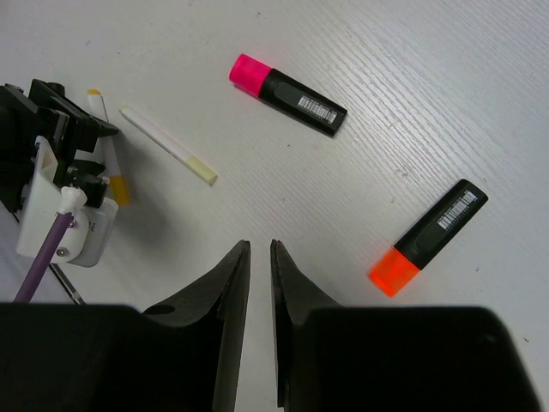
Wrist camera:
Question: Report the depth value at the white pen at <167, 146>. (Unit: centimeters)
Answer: The z-distance from the camera to the white pen at <167, 146> is 32.2cm.

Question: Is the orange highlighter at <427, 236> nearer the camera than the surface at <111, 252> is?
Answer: Yes

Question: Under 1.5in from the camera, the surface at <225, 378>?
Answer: No

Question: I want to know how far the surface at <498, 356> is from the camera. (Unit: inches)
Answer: Seen from the camera, the surface at <498, 356> lies at a depth of 1.2in.

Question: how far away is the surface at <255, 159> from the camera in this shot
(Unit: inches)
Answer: The camera sees the surface at <255, 159> at a depth of 11.9in.

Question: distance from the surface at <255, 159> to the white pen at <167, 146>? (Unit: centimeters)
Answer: The direct distance between the surface at <255, 159> and the white pen at <167, 146> works out to 8.9cm.

